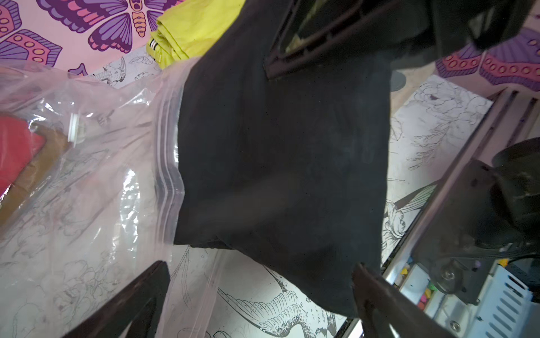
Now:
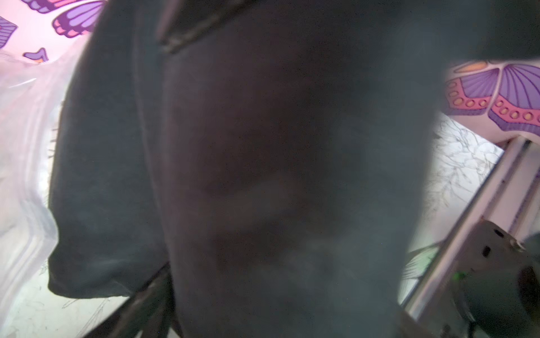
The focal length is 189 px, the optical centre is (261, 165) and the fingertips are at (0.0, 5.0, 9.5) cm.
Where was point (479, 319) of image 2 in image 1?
[467, 226]
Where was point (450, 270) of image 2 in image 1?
[445, 201]
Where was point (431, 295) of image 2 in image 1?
[430, 219]
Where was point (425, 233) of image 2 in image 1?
[425, 176]
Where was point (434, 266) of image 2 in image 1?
[433, 199]
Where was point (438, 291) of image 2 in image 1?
[436, 215]
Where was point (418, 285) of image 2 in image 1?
[421, 214]
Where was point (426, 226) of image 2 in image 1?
[426, 171]
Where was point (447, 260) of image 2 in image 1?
[442, 193]
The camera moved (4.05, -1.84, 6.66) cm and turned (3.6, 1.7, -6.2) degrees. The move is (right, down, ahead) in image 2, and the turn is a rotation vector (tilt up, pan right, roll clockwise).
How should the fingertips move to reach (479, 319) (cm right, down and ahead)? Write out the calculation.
In image 1: (467, 226)
Lens distortion: small, but non-square pixels can throw off triangulation
Depth by eye ≈ 18.2 cm
Right of the camera ≈ 21.1 cm
Down from the camera ≈ 13.8 cm
From the fingertips = (right, down, depth) - fingertips = (21.1, 13.8, 18.2) - (0.0, 5.0, 9.5) = (21.1, 8.8, 8.7) cm
Is that point where the fingertips would close? no
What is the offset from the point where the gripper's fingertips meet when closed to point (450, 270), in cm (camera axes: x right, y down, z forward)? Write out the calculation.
In image 1: (445, 201)
Lens distortion: small, but non-square pixels can throw off triangulation
Depth by eye ≈ 22.0 cm
Right of the camera ≈ 22.2 cm
Down from the camera ≈ 11.5 cm
From the fingertips = (right, down, depth) - fingertips = (22.2, 11.5, 22.0) - (0.0, 5.0, 9.5) = (22.2, 6.5, 12.5) cm
Is that point where the fingertips would close? no
